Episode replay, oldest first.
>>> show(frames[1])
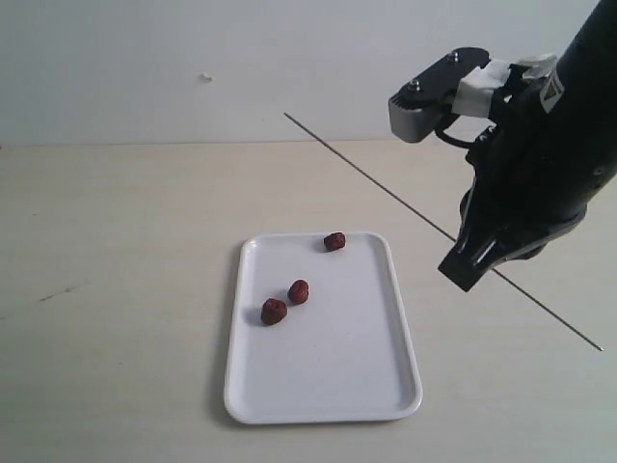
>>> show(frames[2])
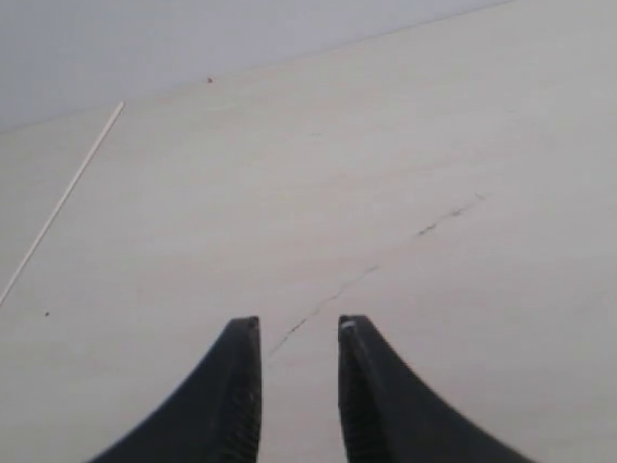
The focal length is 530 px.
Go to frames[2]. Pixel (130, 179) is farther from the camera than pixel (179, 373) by 20.1 cm.
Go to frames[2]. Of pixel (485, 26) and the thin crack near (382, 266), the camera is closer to the thin crack near (382, 266).
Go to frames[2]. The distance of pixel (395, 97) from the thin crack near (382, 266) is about 22.3 cm.
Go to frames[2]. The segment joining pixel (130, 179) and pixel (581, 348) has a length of 42.6 cm.
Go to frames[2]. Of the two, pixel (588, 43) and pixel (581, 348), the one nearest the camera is pixel (581, 348).
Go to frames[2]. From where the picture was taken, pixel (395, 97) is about 51.4 cm away.
